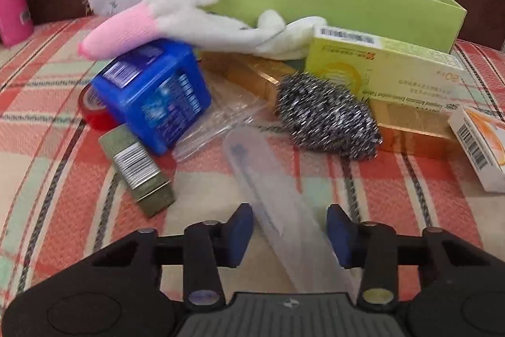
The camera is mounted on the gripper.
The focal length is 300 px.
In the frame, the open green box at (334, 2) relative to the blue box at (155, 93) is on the right.
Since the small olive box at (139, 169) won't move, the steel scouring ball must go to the left in the image to meet it.
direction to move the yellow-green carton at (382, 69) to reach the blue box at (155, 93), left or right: left
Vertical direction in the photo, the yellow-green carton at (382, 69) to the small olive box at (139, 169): down.
